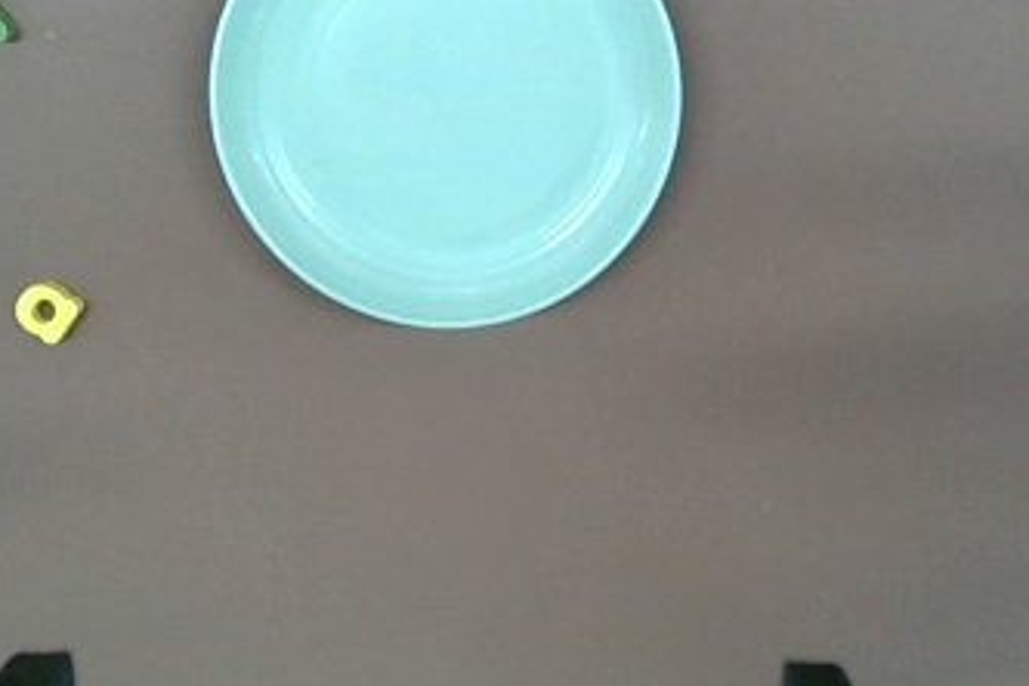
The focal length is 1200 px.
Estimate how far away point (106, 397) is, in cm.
55.8
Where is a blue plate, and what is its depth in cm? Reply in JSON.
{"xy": [443, 75], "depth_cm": 52.0}
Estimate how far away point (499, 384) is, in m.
0.56
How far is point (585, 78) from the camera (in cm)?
52.1
